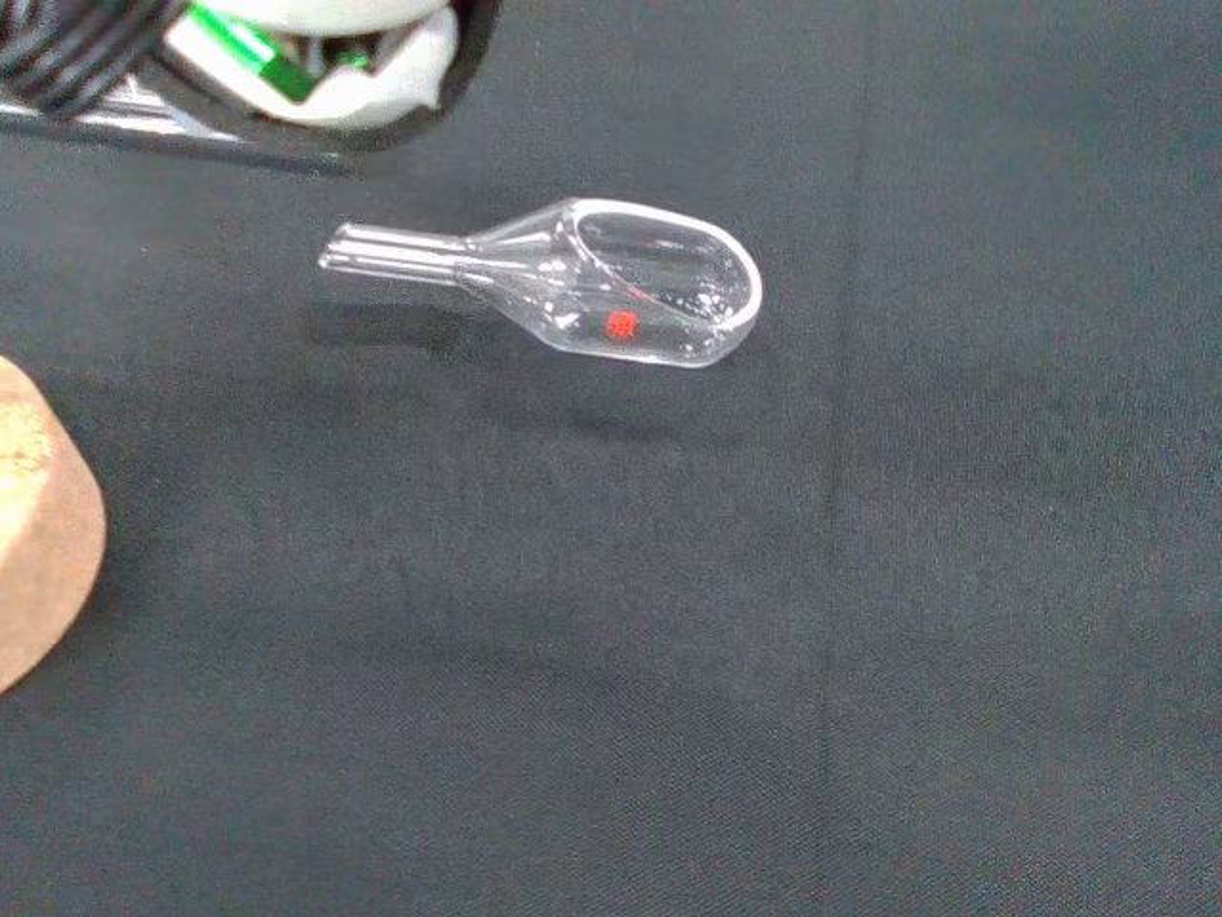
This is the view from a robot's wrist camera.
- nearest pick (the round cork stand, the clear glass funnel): round cork stand
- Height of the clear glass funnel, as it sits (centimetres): 2.8
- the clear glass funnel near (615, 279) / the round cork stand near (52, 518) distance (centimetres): 13.0
